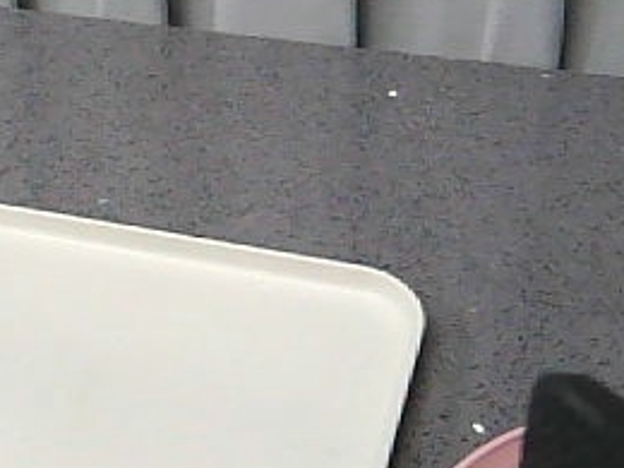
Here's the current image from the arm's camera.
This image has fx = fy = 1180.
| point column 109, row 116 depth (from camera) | 722 mm |
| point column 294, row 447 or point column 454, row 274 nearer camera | point column 294, row 447 |
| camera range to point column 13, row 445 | 505 mm |
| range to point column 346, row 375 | 535 mm |
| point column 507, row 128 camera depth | 710 mm |
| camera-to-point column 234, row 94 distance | 742 mm |
